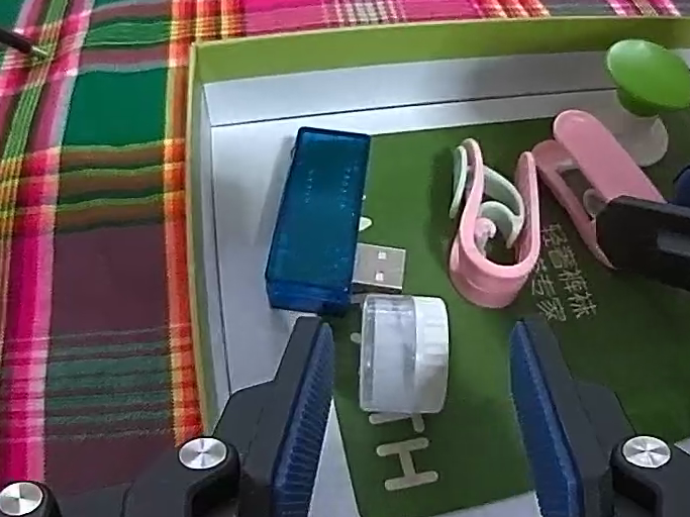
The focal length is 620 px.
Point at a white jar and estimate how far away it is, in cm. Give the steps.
Location: (405, 354)
Edges: (359, 358), (448, 362)
Span in the image = sqrt((448 - 359)^2 + (362 - 358)^2) = 89 px
Actual span: about 1.9 cm
Depth = focal length * actual span / span in the image = 620 * 1.9 / 89 = 13.2 cm
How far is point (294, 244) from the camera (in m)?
0.153
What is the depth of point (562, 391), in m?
0.092
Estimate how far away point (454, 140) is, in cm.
20.3
